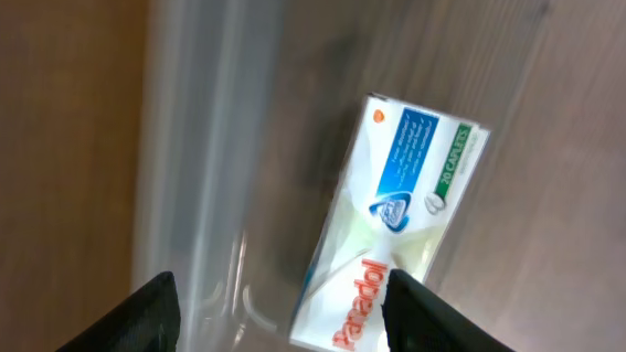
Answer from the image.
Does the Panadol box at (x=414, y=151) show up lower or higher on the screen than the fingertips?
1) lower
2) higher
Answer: 2) higher
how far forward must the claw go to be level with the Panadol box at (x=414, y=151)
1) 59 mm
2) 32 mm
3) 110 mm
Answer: 1) 59 mm
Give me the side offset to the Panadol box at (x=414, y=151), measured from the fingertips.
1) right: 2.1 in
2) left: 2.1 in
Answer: 1) right: 2.1 in
